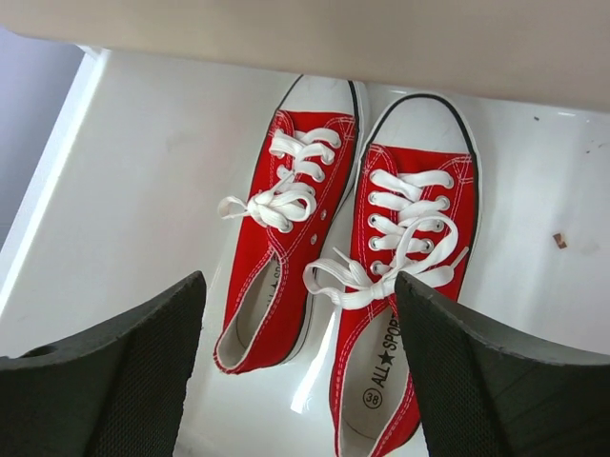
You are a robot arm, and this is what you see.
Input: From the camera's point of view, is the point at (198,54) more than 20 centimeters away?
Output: no
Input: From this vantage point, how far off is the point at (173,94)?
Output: 25.0 centimeters
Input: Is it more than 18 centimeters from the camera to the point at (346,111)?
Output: yes
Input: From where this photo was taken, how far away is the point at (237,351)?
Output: 24.2 centimeters
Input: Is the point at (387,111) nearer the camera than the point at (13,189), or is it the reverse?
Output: the point at (387,111)
